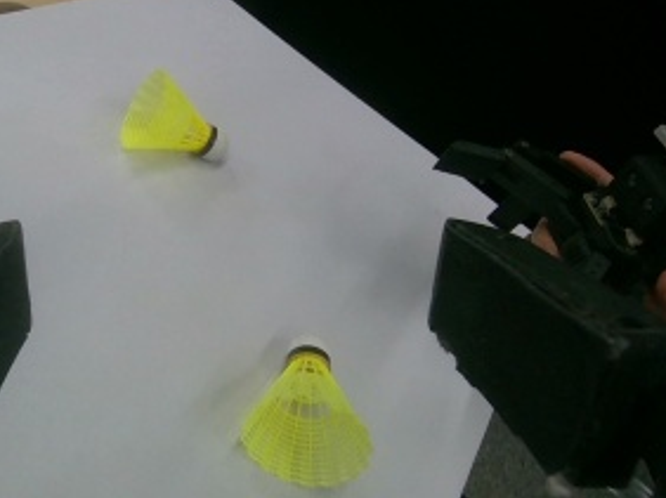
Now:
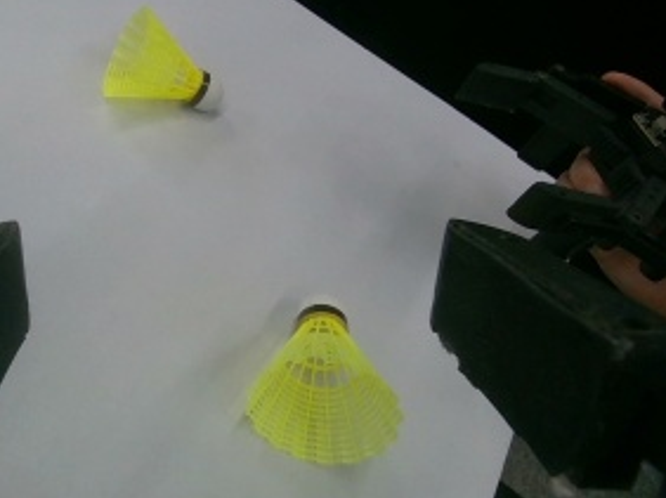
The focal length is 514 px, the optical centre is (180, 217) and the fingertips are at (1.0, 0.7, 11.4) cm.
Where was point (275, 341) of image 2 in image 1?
[267, 375]
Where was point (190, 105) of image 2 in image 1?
[198, 155]
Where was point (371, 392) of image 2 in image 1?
[347, 426]
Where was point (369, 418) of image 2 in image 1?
[345, 448]
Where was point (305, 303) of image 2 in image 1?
[295, 343]
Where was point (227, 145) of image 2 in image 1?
[232, 193]
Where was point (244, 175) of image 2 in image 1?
[245, 222]
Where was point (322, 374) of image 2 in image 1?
[307, 406]
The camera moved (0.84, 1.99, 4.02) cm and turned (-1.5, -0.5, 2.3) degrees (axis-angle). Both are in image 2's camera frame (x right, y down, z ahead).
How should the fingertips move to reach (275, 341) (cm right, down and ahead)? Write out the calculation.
Same point in image 1: (267, 375)
Lens distortion: small
With the camera's turn undone = (267, 375) rotated by (1.5, 0.5, -2.3) degrees = (277, 357)
Shift in y = 357 - 341 = 16 px
Pixels from centre = 357 - 217 = 140 px
Depth = (focal length * move down - pixels from centre * move ahead) / shift = (514 * 1.99 - 140 * 4.02) / 16 = (1022.86 - 562.8) / 16 = 460.06 / 16 = 28.8 cm
Right of the camera = (x - centre x) * depth / focal length = (275 - 180) * 28.8 / 514 = 5.3 cm
Down from the camera = (y - centre y) * depth / focal length = (341 - 217) * 28.8 / 514 = 6.9 cm
From the fingertips = (right, down, depth) - fingertips = (5.3, 6.9, 28.8) - (1.0, 0.7, 11.4) = (4.3, 6.2, 17.4) cm
Between the fingers? no
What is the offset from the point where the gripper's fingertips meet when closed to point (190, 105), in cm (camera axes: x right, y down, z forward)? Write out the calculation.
Same point in image 1: (198, 155)
Lens distortion: small
With the camera's turn undone = (198, 155) rotated by (1.5, 0.5, -2.3) degrees = (200, 141)
Shift in y = 141 - 105 = 36 px
Pixels from centre = 141 - 217 = -76 px
Depth = (focal length * move down - pixels from centre * move ahead) / shift = (514 * 1.99 - (-76) * 4.02) / 36 = (1022.86 - (-305.52)) / 36 = 1328.38 / 36 = 36.9 cm
Right of the camera = (x - centre x) * depth / focal length = (190 - 180) * 36.9 / 514 = 0.7 cm
Down from the camera = (y - centre y) * depth / focal length = (105 - 217) * 36.9 / 514 = -8.0 cm
From the fingertips = (right, down, depth) - fingertips = (0.7, -8.0, 36.9) - (1.0, 0.7, 11.4) = (-0.3, -8.7, 25.5) cm
Between the fingers? no
